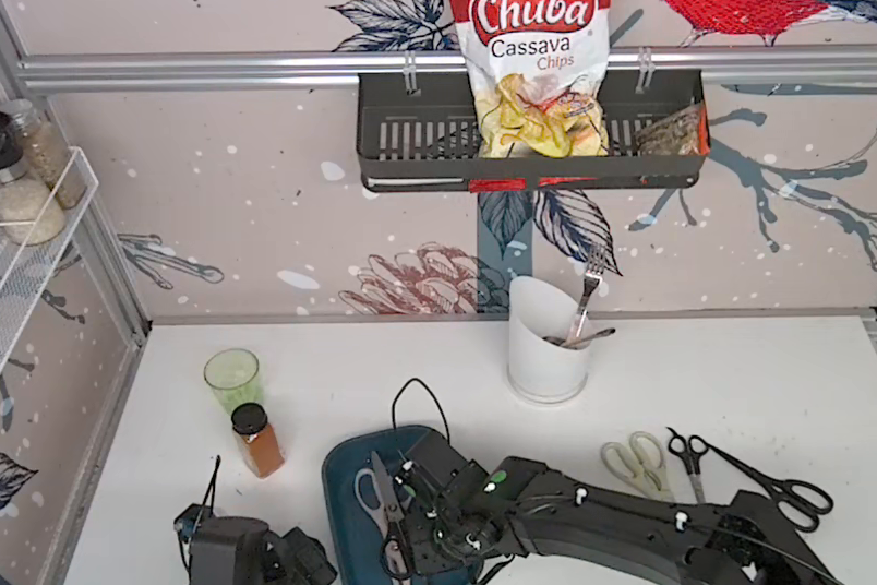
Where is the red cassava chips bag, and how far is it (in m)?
(533, 40), 0.835 m
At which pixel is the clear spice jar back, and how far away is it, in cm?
(43, 152), 86.0 cm
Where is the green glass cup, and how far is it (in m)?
(233, 374), 1.115 m
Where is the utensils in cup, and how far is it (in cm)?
(593, 258), 121.8 cm
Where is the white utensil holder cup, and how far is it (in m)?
(548, 361), 1.060 m
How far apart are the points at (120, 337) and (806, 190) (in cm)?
106.5
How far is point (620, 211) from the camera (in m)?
1.163
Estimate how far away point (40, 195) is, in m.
0.850
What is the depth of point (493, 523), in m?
0.689
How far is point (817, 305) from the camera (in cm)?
126.7
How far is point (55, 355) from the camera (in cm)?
107.4
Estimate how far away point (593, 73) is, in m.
0.871
